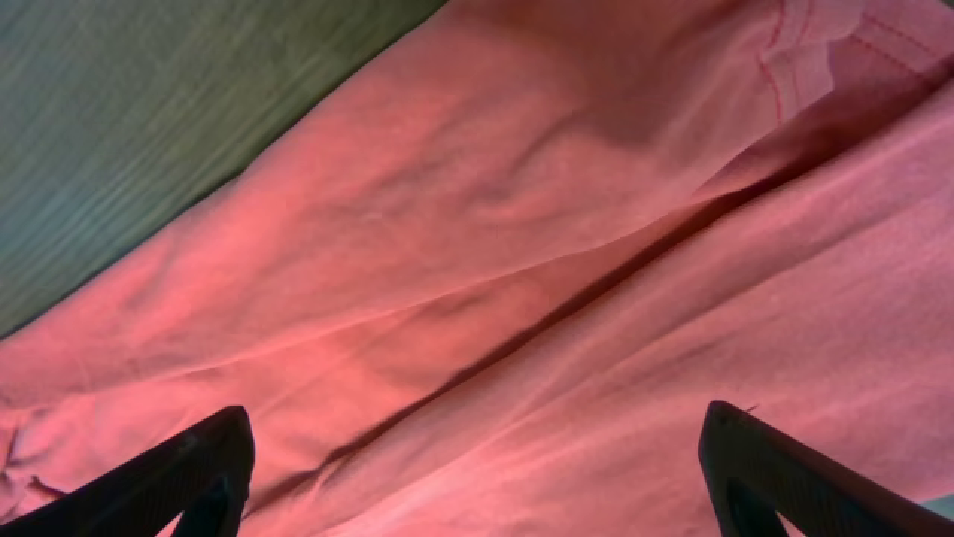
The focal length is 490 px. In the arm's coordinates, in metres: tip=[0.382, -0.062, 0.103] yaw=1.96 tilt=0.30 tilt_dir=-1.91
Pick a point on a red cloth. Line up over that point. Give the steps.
Red cloth: pixel (594, 224)
Where the gripper would land: (535, 288)
Error right in the image: about 0.022 m
Error up in the image: about 0.031 m
Image right, in the arm's axes = (cos(yaw), sin(yaw)) = (cos(1.96), sin(1.96)) = (-0.379, 0.925)
Image up, in the arm's axes = (-sin(yaw), cos(yaw)) = (-0.925, -0.379)
Move = error right * image right + error up * image up = 0.022 * (-0.379, 0.925) + 0.031 * (-0.925, -0.379) = (-0.037, 0.009) m
New position = tip + move = (0.382, -0.062) + (-0.037, 0.009) = (0.345, -0.053) m
Length of the move = sqrt((-0.037)^2 + 0.009^2) = 0.038 m
Lined up before the move (within 0.02 m)? 0.038 >= 0.02, so no
